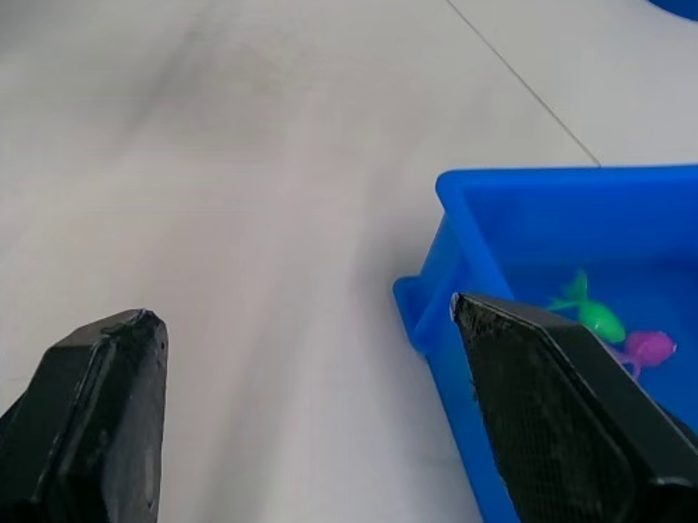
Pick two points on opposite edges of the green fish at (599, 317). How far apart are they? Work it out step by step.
True span ~ 3.7 cm
Edge pixels: (565, 288), (624, 338)
Apparent span = sqrt((624 - 565)**2 + (338 - 288)**2) = 77 px
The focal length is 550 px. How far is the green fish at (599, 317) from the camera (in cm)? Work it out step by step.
Depth = focal length * true span / apparent span = 550 * 3.7 / 77 = 26.4 cm
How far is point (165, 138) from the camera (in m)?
0.35
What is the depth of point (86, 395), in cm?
6.5
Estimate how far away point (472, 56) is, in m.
0.45
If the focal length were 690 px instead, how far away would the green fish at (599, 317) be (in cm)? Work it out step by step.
Depth = focal length * true span / apparent span = 690 * 3.7 / 77 = 33.2 cm
